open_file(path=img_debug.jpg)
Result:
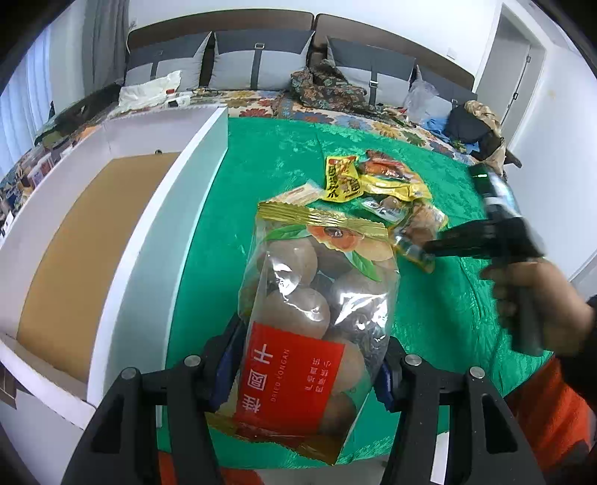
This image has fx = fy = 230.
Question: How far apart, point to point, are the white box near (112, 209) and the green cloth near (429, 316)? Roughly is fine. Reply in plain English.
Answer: Best guess: 0.53 m.

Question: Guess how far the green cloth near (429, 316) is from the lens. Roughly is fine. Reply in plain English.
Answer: 0.27 m.

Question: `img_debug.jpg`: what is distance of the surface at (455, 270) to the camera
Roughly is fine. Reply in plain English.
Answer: It's roughly 0.33 m from the lens.

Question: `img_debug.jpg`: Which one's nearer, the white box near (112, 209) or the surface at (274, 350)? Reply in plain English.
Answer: The surface at (274, 350) is closest.

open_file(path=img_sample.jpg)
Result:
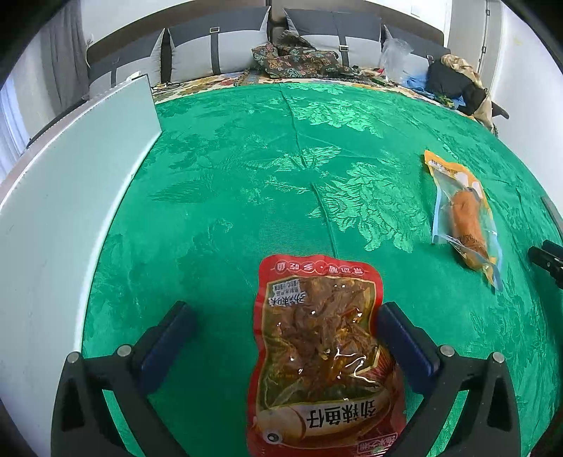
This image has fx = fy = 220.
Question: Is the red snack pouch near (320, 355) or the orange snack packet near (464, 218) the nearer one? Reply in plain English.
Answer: The red snack pouch sits closer.

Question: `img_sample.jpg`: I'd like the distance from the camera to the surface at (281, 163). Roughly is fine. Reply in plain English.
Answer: About 0.20 m from the camera.

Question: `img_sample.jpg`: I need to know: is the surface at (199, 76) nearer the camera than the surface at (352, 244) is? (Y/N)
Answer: N

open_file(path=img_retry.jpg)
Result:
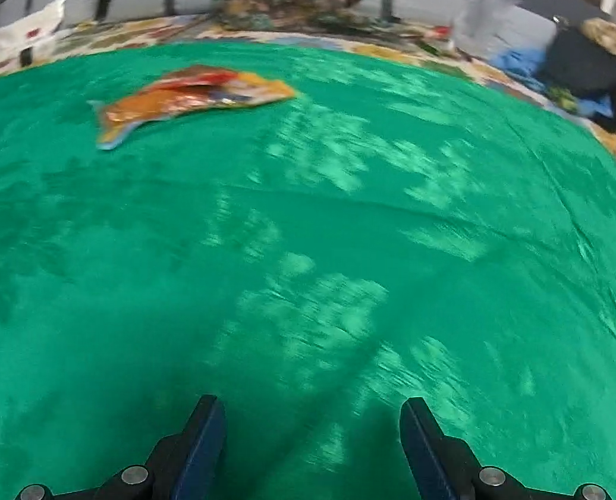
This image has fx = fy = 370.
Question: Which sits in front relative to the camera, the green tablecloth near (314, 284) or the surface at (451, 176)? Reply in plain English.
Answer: The green tablecloth near (314, 284) is closest.

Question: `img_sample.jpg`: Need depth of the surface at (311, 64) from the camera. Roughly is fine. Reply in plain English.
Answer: That's 0.70 m.

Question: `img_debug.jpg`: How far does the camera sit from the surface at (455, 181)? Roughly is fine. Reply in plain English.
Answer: It's roughly 0.55 m from the lens.

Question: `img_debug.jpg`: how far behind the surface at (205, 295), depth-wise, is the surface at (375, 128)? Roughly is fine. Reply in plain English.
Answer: 0.63 m more distance.

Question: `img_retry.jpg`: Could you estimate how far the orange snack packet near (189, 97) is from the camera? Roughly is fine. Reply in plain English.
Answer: The depth is 0.28 m.

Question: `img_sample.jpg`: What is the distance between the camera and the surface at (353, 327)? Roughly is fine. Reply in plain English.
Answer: Estimated at 0.11 m.

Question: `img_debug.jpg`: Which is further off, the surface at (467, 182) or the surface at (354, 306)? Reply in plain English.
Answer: The more distant is the surface at (467, 182).

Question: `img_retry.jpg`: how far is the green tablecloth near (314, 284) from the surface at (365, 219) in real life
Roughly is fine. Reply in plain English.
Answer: Just about 0.06 m.

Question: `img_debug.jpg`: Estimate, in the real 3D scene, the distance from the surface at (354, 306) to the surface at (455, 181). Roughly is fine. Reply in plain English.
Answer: About 0.68 m, straight-line.

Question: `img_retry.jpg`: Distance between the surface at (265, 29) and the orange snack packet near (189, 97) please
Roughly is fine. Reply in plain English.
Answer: Somewhere around 0.69 m.

